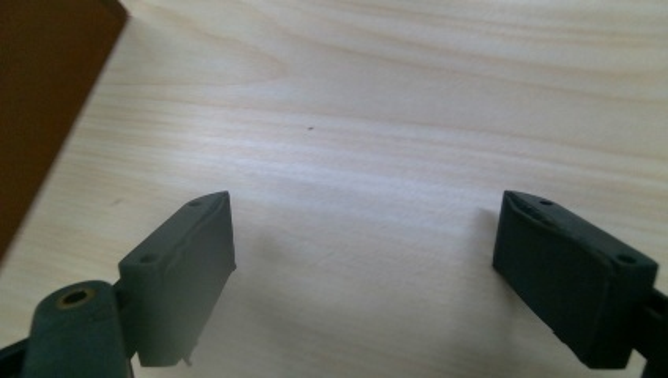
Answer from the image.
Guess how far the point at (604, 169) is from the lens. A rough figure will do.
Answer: 4 in
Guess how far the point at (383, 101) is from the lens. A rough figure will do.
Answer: 5 in
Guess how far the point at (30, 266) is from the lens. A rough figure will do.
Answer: 5 in
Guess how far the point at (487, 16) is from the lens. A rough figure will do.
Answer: 5 in
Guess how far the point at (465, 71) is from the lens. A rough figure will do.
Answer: 5 in
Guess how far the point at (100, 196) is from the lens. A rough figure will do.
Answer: 5 in
